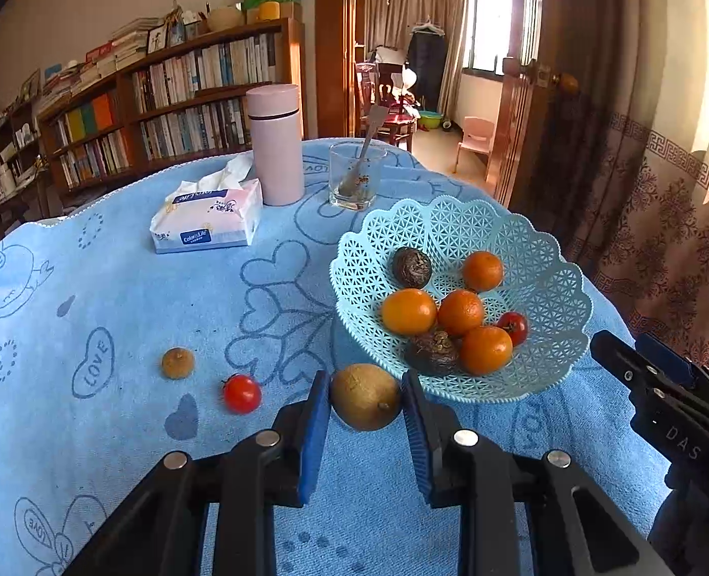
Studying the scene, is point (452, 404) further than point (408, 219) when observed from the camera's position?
No

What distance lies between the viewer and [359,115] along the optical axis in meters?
2.58

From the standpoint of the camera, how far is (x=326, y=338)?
0.25 metres

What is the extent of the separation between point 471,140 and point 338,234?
2798 mm

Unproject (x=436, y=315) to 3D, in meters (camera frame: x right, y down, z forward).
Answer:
(0.064, 0.022, 0.237)

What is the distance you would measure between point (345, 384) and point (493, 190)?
1.58m

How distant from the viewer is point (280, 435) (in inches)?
2.97

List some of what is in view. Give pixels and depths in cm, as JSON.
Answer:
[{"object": "light blue lattice basket", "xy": [546, 250], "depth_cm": 25.5}, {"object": "spoon", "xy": [375, 120], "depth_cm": 38.1}, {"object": "small brown fruit", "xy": [178, 362], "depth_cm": 20.9}, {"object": "round brown fruit", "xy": [365, 396], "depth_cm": 10.8}, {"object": "tissue pack", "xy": [207, 217], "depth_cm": 30.7}, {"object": "pink flask", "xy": [274, 143], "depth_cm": 34.3}]

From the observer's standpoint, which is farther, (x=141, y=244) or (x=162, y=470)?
(x=141, y=244)

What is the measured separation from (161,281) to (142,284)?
26 mm

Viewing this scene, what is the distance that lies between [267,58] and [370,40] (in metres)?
4.11

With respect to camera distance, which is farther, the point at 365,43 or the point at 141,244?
the point at 365,43

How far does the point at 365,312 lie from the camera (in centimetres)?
24.8

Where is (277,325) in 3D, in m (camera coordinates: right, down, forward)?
(-0.066, 0.032, 0.259)

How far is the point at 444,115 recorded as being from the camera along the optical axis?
3.92m

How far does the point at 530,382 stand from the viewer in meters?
0.18

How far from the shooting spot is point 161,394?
20.6 centimetres

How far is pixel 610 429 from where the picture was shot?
0.17 meters
